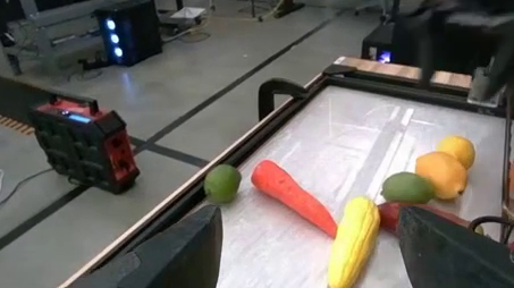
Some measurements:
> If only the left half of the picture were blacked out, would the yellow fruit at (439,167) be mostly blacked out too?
no
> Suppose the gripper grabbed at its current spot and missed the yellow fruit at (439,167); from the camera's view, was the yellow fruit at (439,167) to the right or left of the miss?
right
